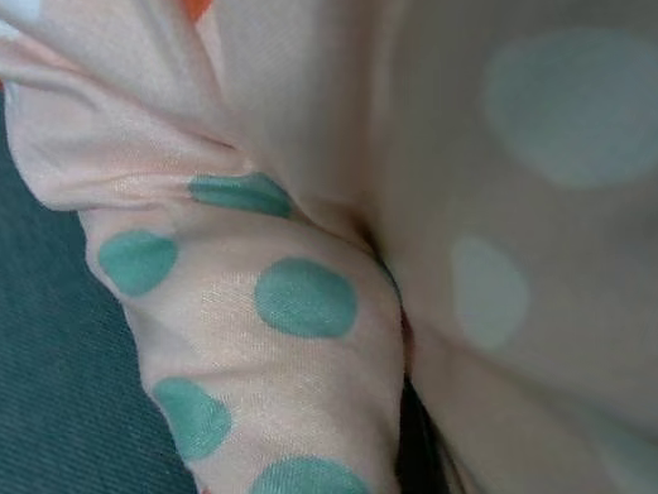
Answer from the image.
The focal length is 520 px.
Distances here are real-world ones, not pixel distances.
Straight-line distance, the spot at pixel column 589, row 262 to the spot at pixel column 610, row 108: 28 mm.
The range from the camera to the spot at pixel column 584, row 224 is 99 mm.
From the viewpoint of this photo, the spot at pixel column 610, row 108 is 90 mm away.
The camera is separated from the spot at pixel column 589, row 262 by 100 mm.
From the viewpoint of this photo, the spot at pixel column 591, row 51 is 89 mm away.
Taking depth into account, the spot at pixel column 584, row 224 and the spot at pixel column 638, row 353 are 25 mm apart.
The z-distance from the camera to the spot at pixel column 541, row 101 is 90 mm.
Seen from the camera, the spot at pixel column 638, row 353 lies at a depth of 92 mm.
